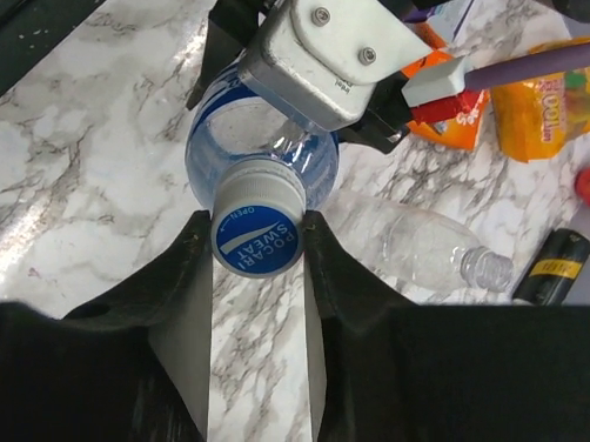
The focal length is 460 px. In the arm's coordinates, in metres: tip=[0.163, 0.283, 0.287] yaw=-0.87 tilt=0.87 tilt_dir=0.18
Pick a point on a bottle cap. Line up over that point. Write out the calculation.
Bottle cap: at (260, 198)
Spot straight below the gripper: (261, 223)
Error right in the image ≈ -0.008 m
Error up in the image ≈ 0.012 m
Image right, in the arm's axes = (cos(yaw), sin(yaw)) = (cos(-0.87), sin(-0.87)) = (0.645, -0.764)
Image up, in the arm's axes = (-sin(yaw), cos(yaw)) = (0.764, 0.645)
Move = error right * image right + error up * image up = -0.008 * (0.645, -0.764) + 0.012 * (0.764, 0.645) = (0.004, 0.014) m
Target = tip + move = (0.163, 0.283) + (0.004, 0.014) = (0.167, 0.297) m
Distance to move = sqrt(0.004^2 + 0.014^2) = 0.015 m
Lined up before the move (within 0.02 m)? 0.015 < 0.02, so yes
